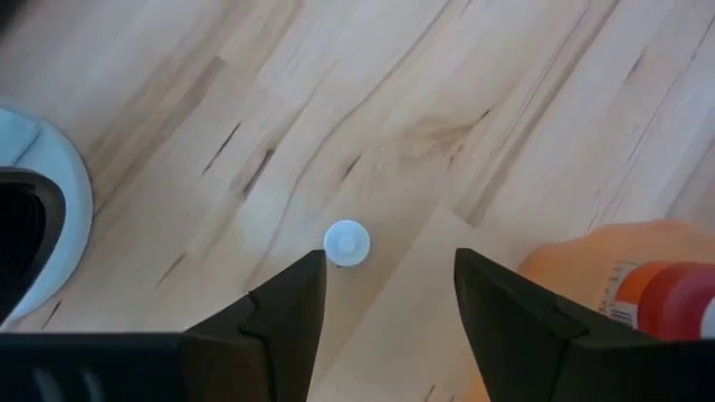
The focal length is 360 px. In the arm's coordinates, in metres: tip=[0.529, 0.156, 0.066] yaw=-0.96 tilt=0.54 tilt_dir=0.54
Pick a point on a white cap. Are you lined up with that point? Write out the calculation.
White cap: pixel (346, 240)
Going straight down, the gripper lands at: (377, 270)
Offset right in the picture ≈ -0.014 m
Offset up in the picture ≈ 0.013 m
Picture right, in the arm's axes = (cos(yaw), sin(yaw)) = (cos(-0.96), sin(-0.96)) = (0.574, -0.819)
Picture up, in the arm's axes = (-sin(yaw), cos(yaw)) = (0.819, 0.574)
Move = offset right · picture right + offset up · picture up = -0.014 · (0.574, -0.819) + 0.013 · (0.819, 0.574) = (0.003, 0.019) m
Goal = tip + move = (0.529, 0.156) + (0.003, 0.019) = (0.532, 0.175) m
Length of the move = √(0.003² + 0.019²) = 0.019 m
Lined up (within 0.02 m)? 0.019 < 0.02, so yes
